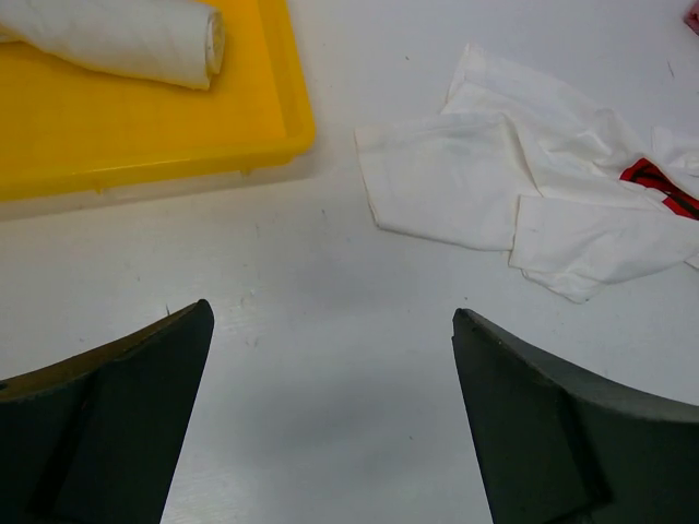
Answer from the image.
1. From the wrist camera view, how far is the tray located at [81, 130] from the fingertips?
Around 14.0 inches.
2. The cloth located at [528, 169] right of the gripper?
Yes.
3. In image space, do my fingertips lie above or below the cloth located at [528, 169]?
Below.
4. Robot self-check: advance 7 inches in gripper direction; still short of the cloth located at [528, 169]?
Yes.
